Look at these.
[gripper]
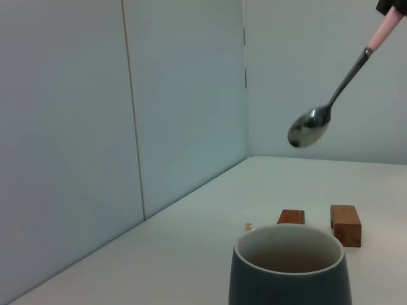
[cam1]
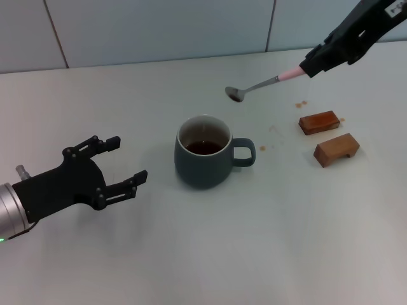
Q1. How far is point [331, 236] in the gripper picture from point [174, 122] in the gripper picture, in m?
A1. approximately 0.376 m

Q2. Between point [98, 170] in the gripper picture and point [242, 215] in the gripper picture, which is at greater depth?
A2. point [242, 215] in the gripper picture

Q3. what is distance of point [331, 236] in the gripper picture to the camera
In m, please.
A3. approximately 0.289 m

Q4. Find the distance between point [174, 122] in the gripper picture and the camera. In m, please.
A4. approximately 0.621 m

